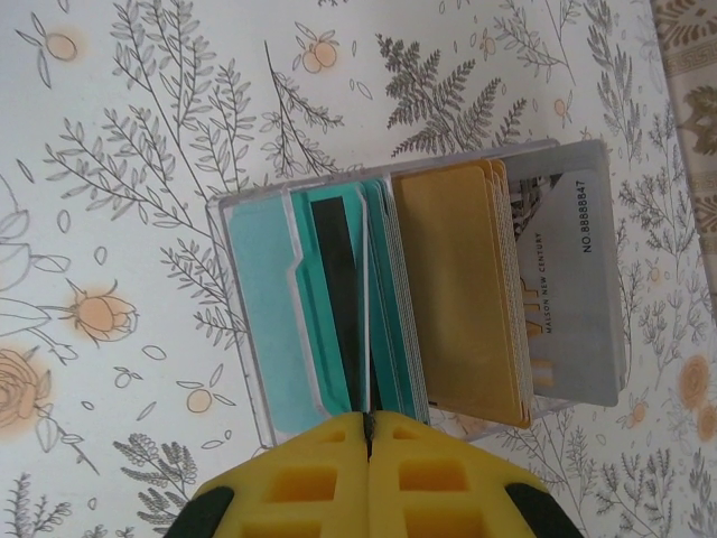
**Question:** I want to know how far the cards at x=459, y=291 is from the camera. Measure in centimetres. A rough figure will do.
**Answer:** about 15cm

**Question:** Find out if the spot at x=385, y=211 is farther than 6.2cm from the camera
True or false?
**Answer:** true

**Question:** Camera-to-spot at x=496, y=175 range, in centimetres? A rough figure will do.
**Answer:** about 14cm

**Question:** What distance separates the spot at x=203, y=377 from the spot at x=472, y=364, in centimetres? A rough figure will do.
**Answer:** about 10cm

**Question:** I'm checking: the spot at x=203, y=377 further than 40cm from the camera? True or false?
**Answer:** false

